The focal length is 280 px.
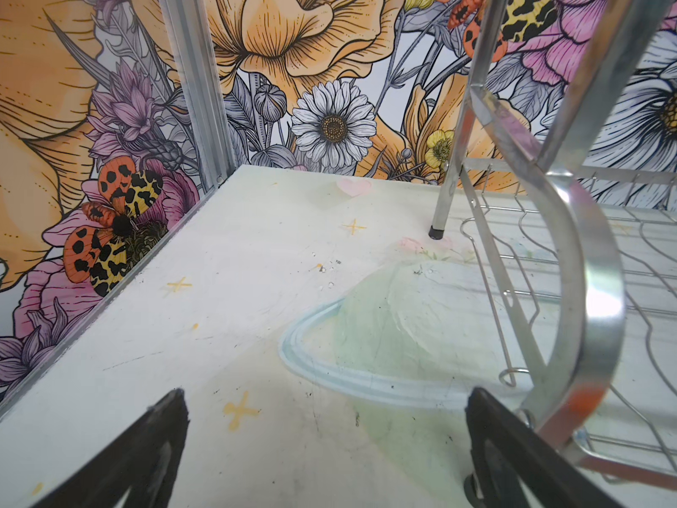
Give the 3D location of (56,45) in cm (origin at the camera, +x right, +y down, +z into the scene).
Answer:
(-24.3, -16.8, 23.0)

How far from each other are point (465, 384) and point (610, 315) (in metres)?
0.143

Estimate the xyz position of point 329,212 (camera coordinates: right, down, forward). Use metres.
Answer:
(-0.013, -0.051, 0.368)

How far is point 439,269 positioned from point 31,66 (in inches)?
15.47

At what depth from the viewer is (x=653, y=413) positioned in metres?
0.205

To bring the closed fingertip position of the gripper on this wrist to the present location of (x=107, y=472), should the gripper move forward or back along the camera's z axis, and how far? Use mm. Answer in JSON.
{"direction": "back", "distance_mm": 34}

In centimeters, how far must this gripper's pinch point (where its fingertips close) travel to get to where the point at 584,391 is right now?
8.4

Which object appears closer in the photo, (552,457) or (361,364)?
(552,457)

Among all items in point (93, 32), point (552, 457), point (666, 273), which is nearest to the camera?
point (552, 457)

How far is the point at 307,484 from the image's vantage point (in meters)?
0.169

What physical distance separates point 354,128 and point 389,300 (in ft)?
0.880

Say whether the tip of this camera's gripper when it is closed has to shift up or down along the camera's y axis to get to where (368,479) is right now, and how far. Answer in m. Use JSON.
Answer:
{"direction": "down", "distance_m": 0.075}

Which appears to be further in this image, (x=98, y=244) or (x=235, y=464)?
(x=98, y=244)

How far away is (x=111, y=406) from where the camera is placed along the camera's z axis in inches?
7.58

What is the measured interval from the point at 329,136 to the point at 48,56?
12.33 inches

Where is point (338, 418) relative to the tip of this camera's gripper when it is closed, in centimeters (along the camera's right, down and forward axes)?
(0.4, 5.4, 9.9)

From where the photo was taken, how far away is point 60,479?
163 millimetres

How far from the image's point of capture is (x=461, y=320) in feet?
0.834

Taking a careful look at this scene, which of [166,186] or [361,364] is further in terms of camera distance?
[166,186]

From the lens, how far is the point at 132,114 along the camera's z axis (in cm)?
31.4

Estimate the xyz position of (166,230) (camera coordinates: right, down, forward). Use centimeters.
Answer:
(-24.6, -3.1, 39.6)

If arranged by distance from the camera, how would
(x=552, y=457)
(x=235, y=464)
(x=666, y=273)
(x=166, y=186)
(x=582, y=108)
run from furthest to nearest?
(x=166, y=186) → (x=666, y=273) → (x=235, y=464) → (x=582, y=108) → (x=552, y=457)

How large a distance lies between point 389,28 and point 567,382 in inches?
15.25

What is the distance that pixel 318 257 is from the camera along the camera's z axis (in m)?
0.307

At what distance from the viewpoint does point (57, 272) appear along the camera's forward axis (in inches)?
10.24

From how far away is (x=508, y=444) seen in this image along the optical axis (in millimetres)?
79

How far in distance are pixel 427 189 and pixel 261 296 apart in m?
0.281
